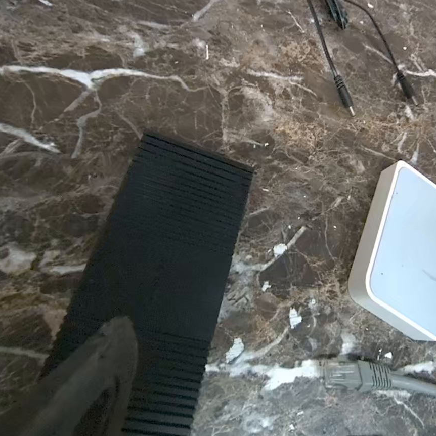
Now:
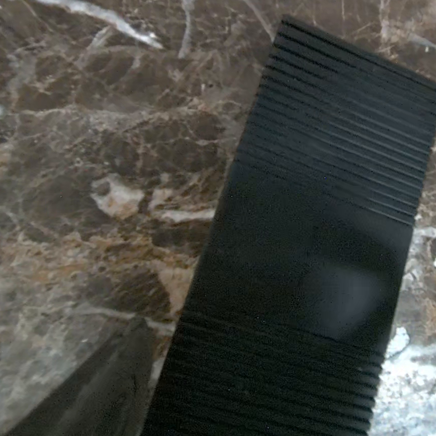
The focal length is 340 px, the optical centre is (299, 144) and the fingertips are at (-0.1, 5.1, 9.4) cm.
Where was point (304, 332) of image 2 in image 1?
[150, 331]
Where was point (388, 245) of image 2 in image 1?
[214, 268]
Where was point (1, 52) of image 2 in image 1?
out of view
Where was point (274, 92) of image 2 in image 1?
[136, 176]
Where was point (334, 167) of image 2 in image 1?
[176, 221]
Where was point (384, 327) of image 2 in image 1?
[210, 324]
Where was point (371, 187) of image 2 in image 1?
[203, 232]
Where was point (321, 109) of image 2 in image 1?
[169, 185]
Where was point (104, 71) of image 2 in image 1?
[12, 169]
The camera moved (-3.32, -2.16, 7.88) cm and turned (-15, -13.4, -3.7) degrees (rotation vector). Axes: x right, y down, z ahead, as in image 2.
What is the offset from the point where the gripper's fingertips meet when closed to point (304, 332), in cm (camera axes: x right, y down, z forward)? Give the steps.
In image 1: (150, 331)
Lens distortion: small
Corrected for the turn = (150, 331) rotated by (15, 13.4, 3.7) degrees = (240, 213)
Disparity in y = 213 - 332 = -119 px
Pixels from centre = 213 - 144 = 69 px
Depth = (focal length * move down - pixels from centre * move ahead) / disparity = (340 * (-2.16) - 69 * 7.88) / (-119) = (-734.4 - 543.72) / (-119) = -1278.12 / (-119) = 10.7 cm
Right of the camera ~ 0.1 cm
Down from the camera ~ 5.5 cm
From the fingertips = (right, down, depth) - fingertips = (0.1, 5.5, 10.7) - (-0.1, 5.1, 9.4) = (0.2, 0.4, 1.3) cm
Between the fingers? maybe
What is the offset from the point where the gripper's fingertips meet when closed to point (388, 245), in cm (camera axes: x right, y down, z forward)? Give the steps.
In image 1: (214, 268)
Lens distortion: small
Corrected for the turn = (214, 268) rotated by (15, 13.4, 3.7) degrees = (294, 169)
Disparity in x = 294 - 388 = -94 px
Pixels from centre = 294 - 299 = -5 px
Depth = (focal length * move right - pixels from centre * move ahead) / disparity = (340 * (-3.32) - (-5) * 7.88) / (-94) = (-1128.8 - (-39.4)) / (-94) = -1089.4 / (-94) = 11.6 cm
Right of the camera ~ 3.0 cm
Down from the camera ~ 3.2 cm
From the fingertips = (right, down, depth) - fingertips = (3.0, 3.2, 11.6) - (-0.1, 5.1, 9.4) = (3.1, -1.9, 2.2) cm
Between the fingers? no
